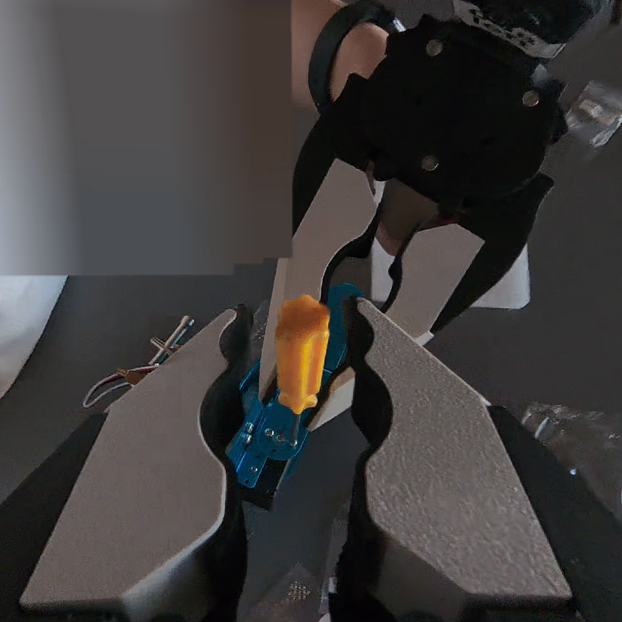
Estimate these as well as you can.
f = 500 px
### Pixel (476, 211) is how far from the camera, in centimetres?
Roughly 19.8 centimetres.

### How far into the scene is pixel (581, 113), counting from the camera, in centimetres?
Roughly 44.3 centimetres.

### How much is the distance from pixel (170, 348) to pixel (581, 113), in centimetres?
Roughly 39.0 centimetres.

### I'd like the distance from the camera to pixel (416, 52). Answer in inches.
About 7.8 inches from the camera.

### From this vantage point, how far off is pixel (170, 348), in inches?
About 14.6 inches.

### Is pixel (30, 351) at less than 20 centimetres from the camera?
No

